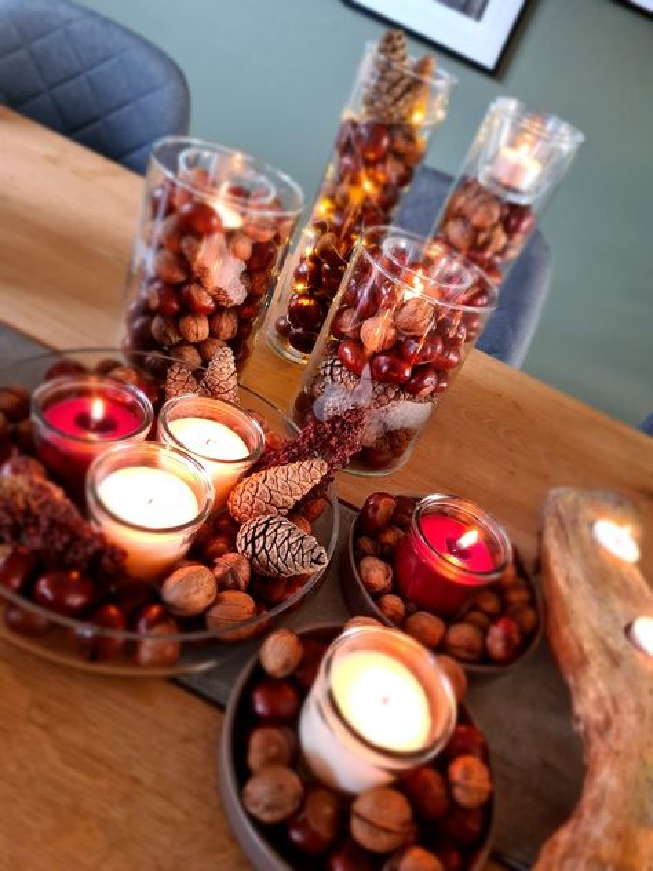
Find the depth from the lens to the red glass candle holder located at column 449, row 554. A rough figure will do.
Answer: 643 mm
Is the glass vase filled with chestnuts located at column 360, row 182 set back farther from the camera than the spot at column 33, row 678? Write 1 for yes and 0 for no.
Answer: 1
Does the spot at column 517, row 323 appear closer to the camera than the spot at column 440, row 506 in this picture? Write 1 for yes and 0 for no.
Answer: 0
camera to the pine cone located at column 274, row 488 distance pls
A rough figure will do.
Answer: 619 mm
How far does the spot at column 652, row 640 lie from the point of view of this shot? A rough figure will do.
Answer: 659 mm
